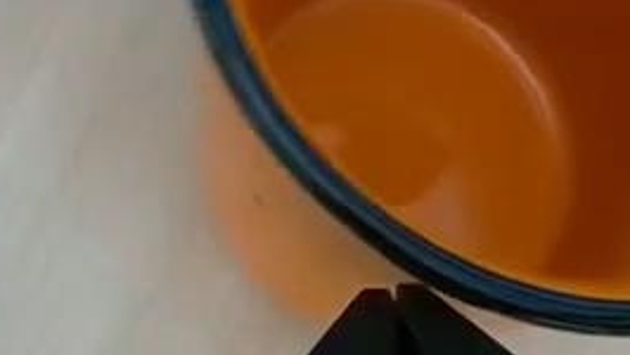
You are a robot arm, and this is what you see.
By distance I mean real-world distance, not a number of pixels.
If I drew a straight line from point column 183, row 263 to point column 58, row 270, how long would it be? A rough figure will do.
3 cm

Determine whether point column 79, row 299 is located at a distance greater than 30 cm from the camera. Answer yes or no.
No

Say how far point column 79, row 299 is from point column 195, row 27. A rough figure will do.
8 cm

Give an estimate of the distance between point column 152, row 294 and point column 17, row 353. A rough figure will do.
3 cm

Out of point column 195, row 27 and point column 58, row 270, which is closer in?
Point column 58, row 270

